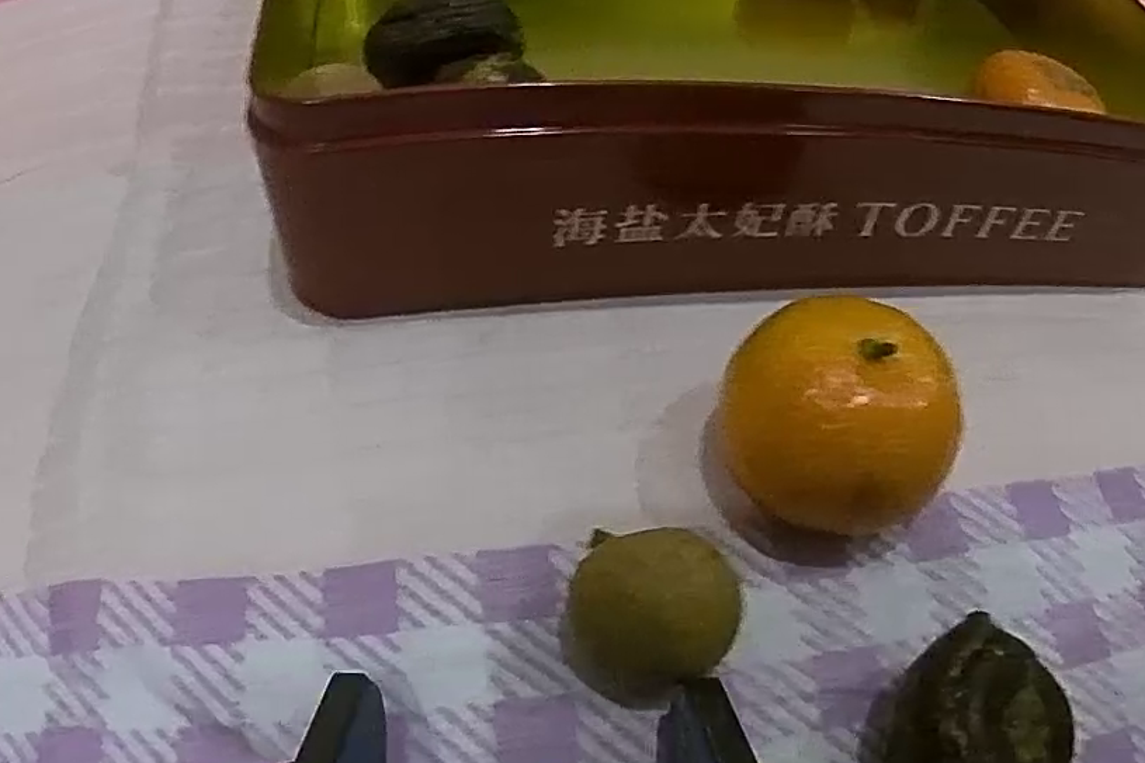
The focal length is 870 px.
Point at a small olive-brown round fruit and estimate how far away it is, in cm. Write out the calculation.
Position in the image: (653, 610)
Edges: (566, 611), (741, 611)
Apparent size = 741 − 566 = 175 px
Real size ≈ 2.5 cm
Distance = focal length × real size / apparent size = 870 × 2.5 / 175 = 12.4 cm
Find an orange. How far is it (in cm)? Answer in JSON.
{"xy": [840, 406], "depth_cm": 12.3}
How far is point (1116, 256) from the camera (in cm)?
17.2
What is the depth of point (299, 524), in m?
0.15
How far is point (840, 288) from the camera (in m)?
0.18
